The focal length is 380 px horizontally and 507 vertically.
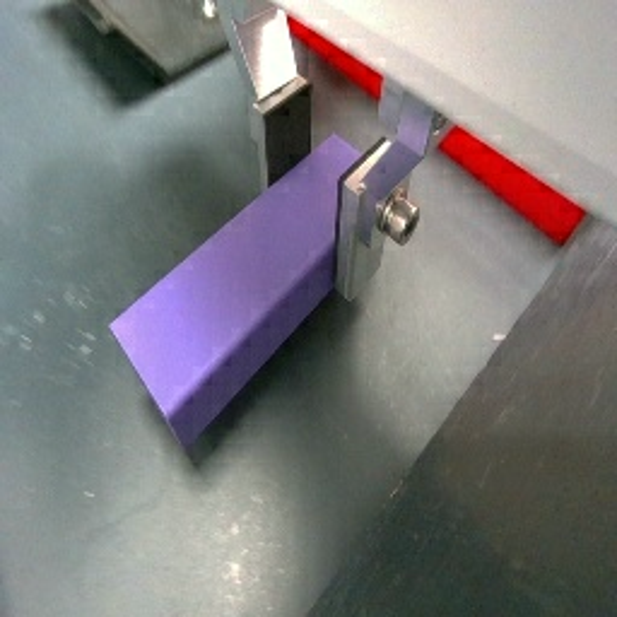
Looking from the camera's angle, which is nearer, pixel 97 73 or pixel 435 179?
pixel 435 179

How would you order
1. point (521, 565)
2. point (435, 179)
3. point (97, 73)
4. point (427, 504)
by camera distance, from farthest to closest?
point (97, 73) → point (435, 179) → point (427, 504) → point (521, 565)

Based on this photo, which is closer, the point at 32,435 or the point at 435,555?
the point at 435,555

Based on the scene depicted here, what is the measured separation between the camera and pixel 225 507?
4.80 inches

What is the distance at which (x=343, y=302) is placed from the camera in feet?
0.52

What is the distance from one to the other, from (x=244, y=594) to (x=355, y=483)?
43 millimetres

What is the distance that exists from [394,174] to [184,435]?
0.09 m

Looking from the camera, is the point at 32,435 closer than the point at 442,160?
Yes

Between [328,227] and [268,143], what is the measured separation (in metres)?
0.04

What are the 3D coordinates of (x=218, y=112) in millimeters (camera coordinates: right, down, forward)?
(-47, -84, 213)

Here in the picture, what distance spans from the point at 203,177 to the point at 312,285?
3.36 inches

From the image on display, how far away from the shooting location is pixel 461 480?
105mm

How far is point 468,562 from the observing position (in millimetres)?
87

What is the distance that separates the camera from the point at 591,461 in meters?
0.09

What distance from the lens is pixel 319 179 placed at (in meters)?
0.15

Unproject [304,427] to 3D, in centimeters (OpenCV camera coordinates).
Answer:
(0.1, 3.2, 13.4)

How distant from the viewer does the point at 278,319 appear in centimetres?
13.2

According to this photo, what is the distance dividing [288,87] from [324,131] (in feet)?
0.20

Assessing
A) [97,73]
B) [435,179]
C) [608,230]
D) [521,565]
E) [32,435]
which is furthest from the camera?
[97,73]

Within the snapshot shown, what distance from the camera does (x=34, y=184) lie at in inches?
7.31

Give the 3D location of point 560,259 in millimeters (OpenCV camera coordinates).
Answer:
(118, -17, 170)

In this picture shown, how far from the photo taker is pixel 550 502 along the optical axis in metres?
0.09
